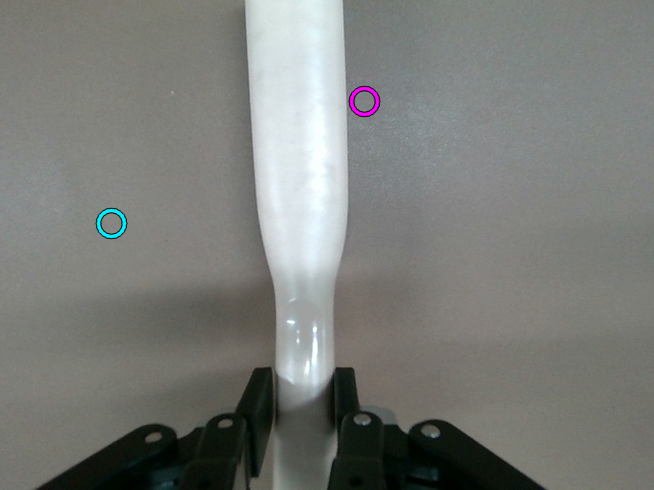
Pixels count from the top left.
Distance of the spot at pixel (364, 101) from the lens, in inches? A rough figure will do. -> 8
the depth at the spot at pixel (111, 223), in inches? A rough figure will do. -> 8
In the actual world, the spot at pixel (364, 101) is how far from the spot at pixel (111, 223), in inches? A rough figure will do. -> 6
